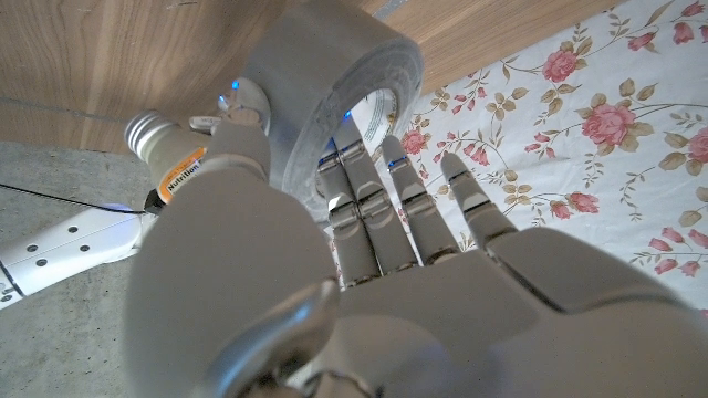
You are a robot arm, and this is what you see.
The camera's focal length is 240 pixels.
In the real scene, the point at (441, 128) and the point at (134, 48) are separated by 53.5 centimeters, point to point.
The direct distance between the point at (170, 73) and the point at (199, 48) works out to 9.0 centimeters.
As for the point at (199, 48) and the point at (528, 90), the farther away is the point at (528, 90).
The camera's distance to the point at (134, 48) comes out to 35.1 centimeters.
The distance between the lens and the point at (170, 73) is 41.1 centimeters.
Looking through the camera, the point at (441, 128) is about 52.7 centimeters away.
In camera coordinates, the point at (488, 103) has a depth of 46.6 centimeters.
